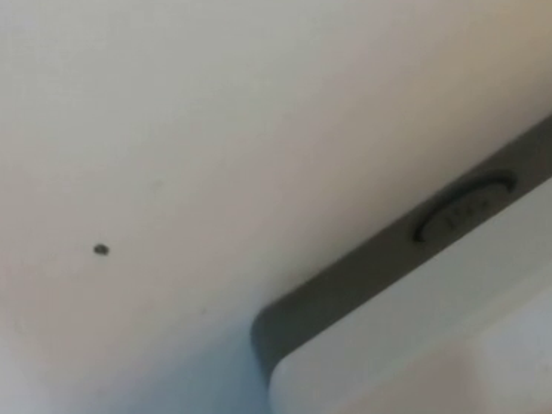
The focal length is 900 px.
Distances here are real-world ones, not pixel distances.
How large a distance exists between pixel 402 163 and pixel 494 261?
0.06 m

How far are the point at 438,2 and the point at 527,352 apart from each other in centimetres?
9.0

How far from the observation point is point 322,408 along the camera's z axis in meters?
0.14

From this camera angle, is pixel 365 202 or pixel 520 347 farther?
pixel 365 202

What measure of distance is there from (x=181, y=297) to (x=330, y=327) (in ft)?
0.18

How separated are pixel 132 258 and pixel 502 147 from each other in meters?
0.09

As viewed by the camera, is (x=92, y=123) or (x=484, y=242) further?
(x=92, y=123)

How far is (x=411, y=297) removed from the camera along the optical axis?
0.15 m

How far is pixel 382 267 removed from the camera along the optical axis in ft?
0.59

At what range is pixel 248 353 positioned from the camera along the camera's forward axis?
8.04 inches

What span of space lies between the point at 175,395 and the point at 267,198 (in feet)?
0.16

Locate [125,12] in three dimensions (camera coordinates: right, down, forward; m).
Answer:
(-0.031, -0.040, 0.193)

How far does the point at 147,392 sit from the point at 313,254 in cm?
4.9

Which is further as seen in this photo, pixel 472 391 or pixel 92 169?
pixel 92 169

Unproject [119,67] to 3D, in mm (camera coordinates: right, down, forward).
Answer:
(-33, -29, 194)

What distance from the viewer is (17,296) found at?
0.649 feet

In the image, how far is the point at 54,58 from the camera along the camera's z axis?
0.19m

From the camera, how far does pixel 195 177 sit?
0.650 ft

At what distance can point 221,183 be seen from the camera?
199 millimetres

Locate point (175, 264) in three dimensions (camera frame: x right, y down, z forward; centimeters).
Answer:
(-2.2, 1.3, 20.0)

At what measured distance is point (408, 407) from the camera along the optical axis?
5.40 inches
